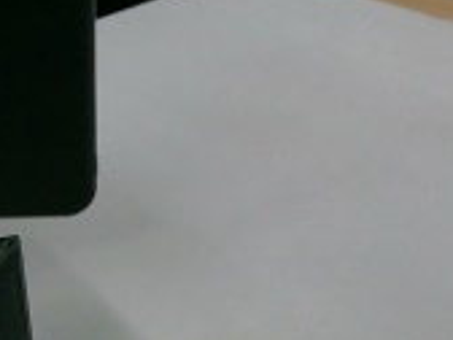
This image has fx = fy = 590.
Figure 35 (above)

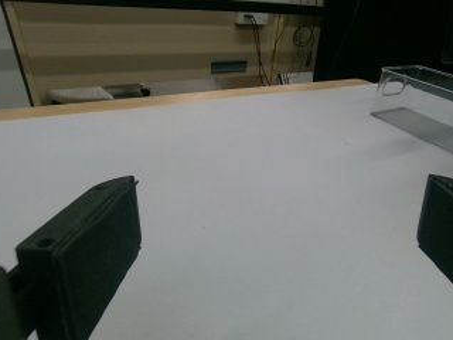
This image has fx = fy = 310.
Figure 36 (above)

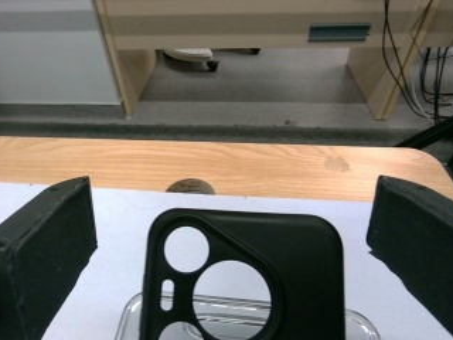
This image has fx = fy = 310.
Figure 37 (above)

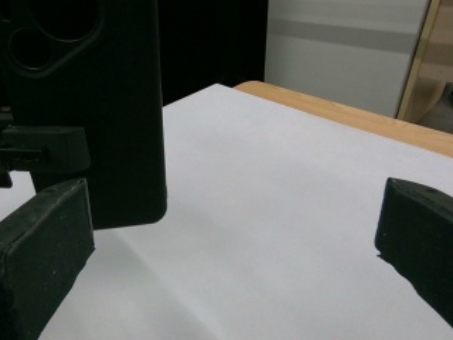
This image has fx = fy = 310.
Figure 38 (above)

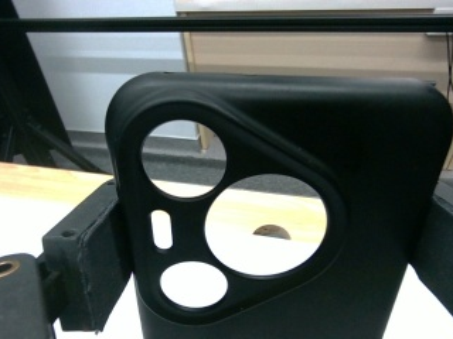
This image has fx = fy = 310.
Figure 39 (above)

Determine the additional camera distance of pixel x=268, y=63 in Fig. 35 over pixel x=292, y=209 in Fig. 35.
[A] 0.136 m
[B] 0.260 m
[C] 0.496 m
A
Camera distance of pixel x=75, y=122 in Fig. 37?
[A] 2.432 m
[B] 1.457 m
B
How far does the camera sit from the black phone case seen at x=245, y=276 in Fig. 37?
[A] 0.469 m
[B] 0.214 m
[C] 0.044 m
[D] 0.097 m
B
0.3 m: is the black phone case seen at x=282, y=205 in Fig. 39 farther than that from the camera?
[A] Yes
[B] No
A
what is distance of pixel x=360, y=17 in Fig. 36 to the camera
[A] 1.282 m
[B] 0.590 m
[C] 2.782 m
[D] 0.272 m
A
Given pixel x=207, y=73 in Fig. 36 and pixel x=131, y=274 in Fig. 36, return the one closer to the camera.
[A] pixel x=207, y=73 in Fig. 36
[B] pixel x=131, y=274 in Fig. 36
B
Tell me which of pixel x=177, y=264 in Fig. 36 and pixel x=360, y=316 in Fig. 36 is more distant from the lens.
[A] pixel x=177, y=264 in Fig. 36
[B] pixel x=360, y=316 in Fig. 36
A
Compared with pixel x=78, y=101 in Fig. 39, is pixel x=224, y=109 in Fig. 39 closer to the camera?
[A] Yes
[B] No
A
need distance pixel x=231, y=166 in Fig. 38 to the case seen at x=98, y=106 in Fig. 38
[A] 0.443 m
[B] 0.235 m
B
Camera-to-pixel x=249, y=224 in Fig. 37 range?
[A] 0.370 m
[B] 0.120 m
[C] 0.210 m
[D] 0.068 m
B
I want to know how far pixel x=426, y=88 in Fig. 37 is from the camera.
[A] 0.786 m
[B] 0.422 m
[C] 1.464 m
C
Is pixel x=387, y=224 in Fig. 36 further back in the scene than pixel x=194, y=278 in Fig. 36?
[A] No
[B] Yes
B
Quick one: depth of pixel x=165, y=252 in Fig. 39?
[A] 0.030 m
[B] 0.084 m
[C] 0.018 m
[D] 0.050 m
B
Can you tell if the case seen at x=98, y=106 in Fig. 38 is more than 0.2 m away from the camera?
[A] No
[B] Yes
A
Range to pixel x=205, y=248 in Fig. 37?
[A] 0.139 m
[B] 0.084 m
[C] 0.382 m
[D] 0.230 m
D
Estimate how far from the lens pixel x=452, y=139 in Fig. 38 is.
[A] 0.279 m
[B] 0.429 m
B
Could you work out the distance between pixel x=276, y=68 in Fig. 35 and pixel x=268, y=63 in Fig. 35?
0.009 m
